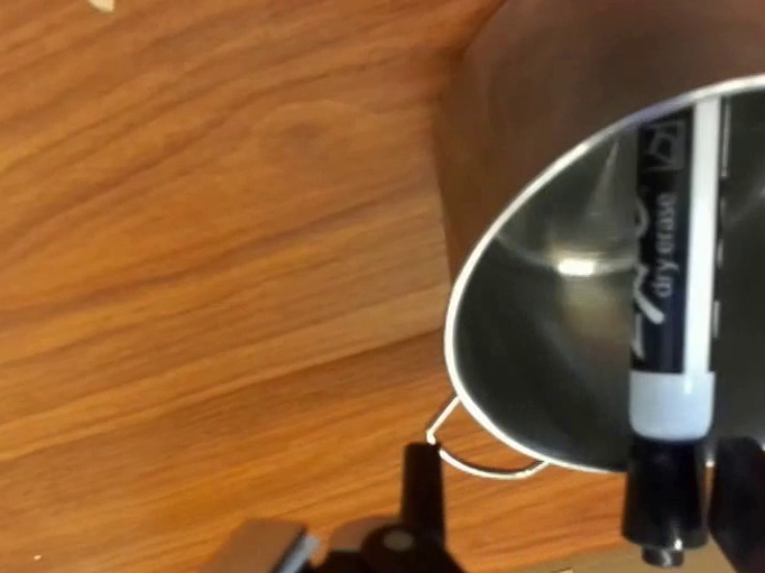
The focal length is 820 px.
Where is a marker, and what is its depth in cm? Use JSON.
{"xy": [682, 140], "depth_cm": 14.3}
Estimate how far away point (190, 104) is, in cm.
18.1
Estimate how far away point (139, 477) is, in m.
0.285
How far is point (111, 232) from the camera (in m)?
0.206
